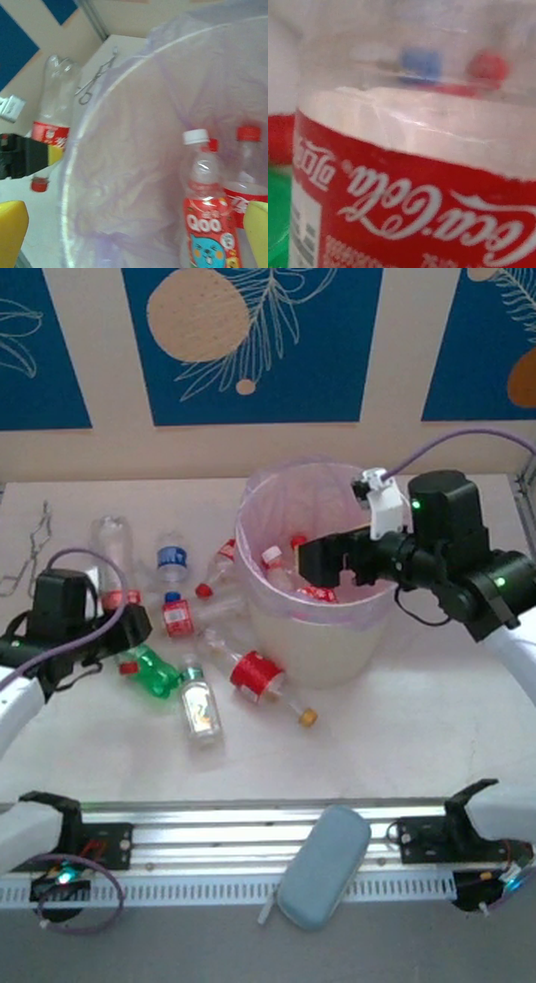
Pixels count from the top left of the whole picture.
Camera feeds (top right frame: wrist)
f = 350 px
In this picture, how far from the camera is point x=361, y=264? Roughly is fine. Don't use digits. five centimetres
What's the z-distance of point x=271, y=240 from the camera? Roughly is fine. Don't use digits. seventeen centimetres
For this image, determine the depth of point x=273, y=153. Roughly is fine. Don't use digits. nineteen centimetres
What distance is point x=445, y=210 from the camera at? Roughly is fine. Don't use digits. five centimetres
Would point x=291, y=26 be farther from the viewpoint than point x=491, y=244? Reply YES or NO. YES
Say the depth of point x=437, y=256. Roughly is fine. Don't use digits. five centimetres
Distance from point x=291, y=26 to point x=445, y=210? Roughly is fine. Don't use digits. twenty-three centimetres
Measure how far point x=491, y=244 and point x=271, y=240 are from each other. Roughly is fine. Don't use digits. fifteen centimetres
